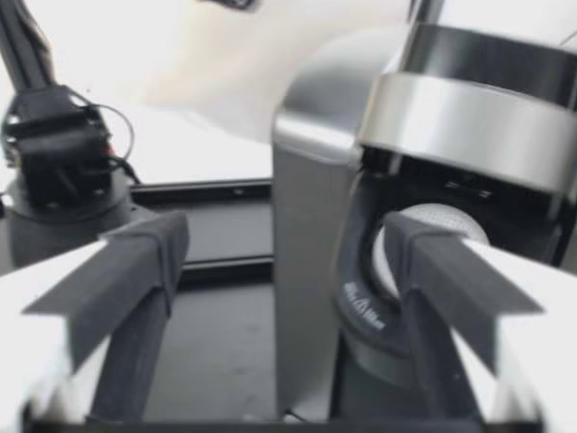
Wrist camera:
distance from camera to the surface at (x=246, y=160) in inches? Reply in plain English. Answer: The depth of the surface at (x=246, y=160) is 36.4 inches.
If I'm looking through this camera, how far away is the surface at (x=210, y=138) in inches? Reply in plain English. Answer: In this image, the depth of the surface at (x=210, y=138) is roughly 38.4 inches.
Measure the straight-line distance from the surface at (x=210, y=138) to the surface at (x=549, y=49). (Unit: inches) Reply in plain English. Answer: The straight-line distance between the surface at (x=210, y=138) and the surface at (x=549, y=49) is 29.7 inches.
